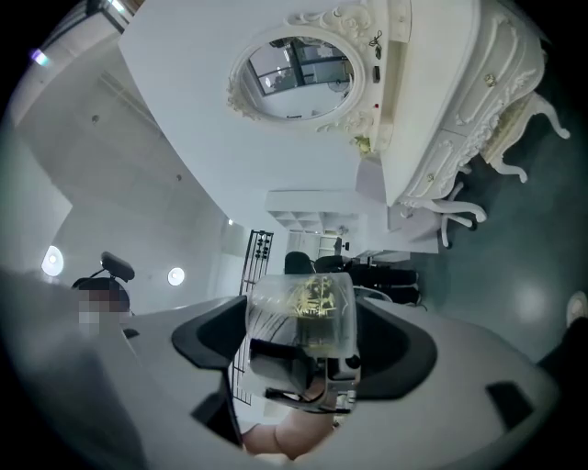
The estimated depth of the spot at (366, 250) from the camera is 120.9 cm.
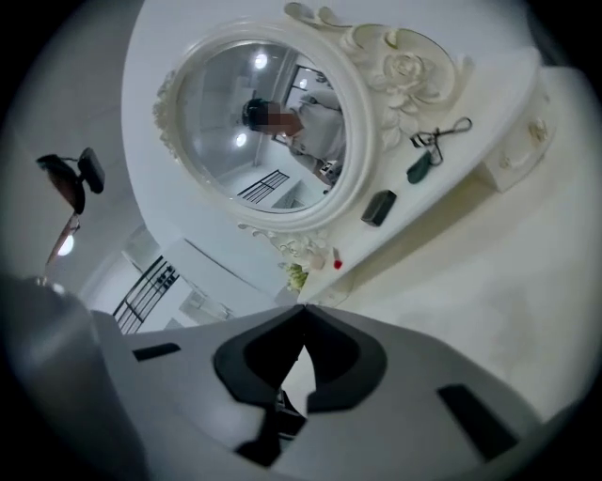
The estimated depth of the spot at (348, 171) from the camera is 24.3 cm.
